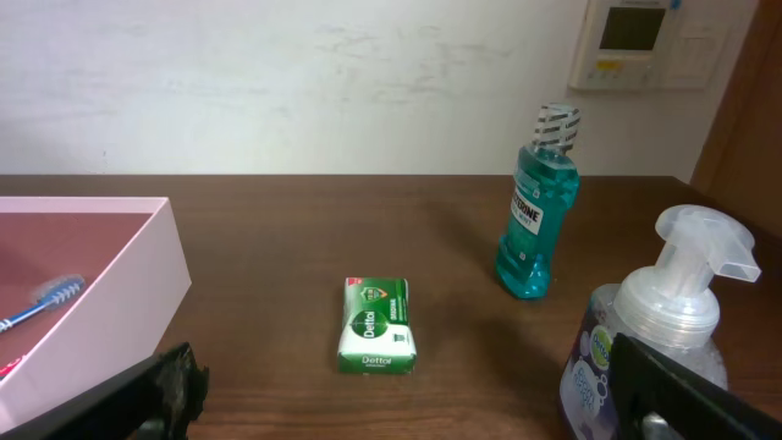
(1) Would a depth camera at this viewpoint give the pump bottle @ column 657, row 307 a greater depth reading than the green soap packet @ column 375, row 350?
1) yes
2) no
Solution: 2)
(2) Is the x-value of the green soap packet @ column 375, row 350 larger than that of the teal mouthwash bottle @ column 546, row 175 in the image?
1) no
2) yes
Solution: 1)
(3) From the camera's viewpoint, would 'go right of the green soap packet @ column 375, row 350' be a good hint for finding the pump bottle @ column 657, row 307?
1) no
2) yes
Solution: 2)
(4) Suppose the pump bottle @ column 657, row 307 gets flicked horizontally so it crosses the whole picture before leaving. Does it go left or right?
1) left
2) right
Solution: 1)
(5) With y pointing up, when moving the mouse from the green soap packet @ column 375, row 350 to the teal mouthwash bottle @ column 546, row 175, is the vertical offset negative or positive?
1) positive
2) negative
Solution: 1)
